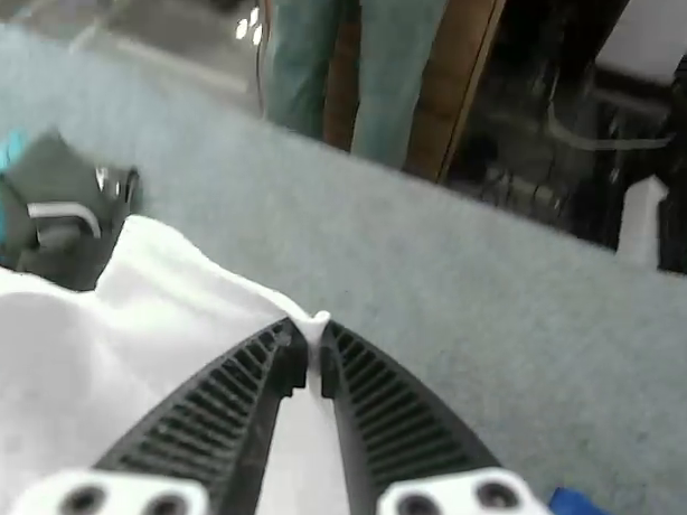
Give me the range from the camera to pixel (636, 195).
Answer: It's about 1155 millimeters away.
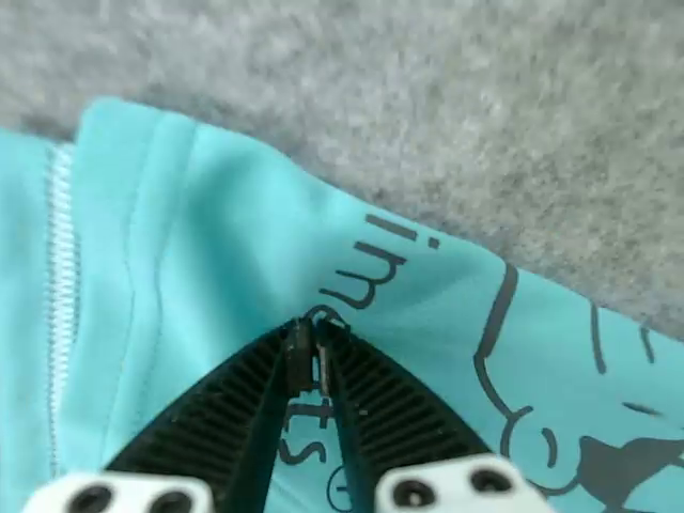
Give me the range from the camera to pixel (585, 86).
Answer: It's about 98 millimeters away.
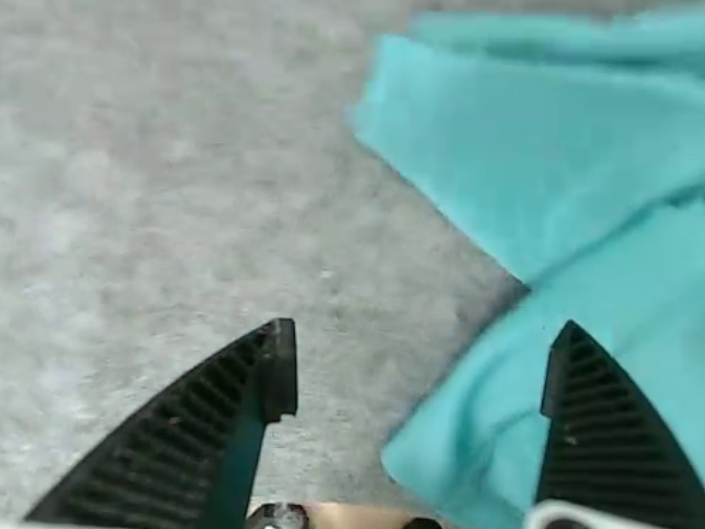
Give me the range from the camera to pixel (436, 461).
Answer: It's about 210 millimeters away.
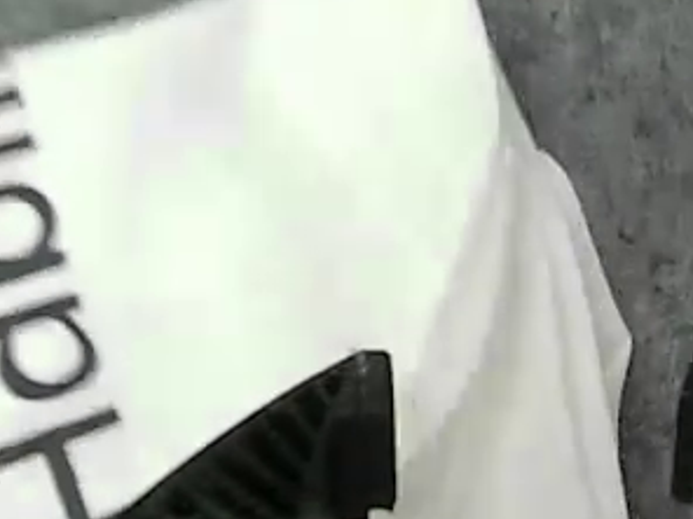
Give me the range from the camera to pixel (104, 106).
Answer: It's about 169 millimeters away.
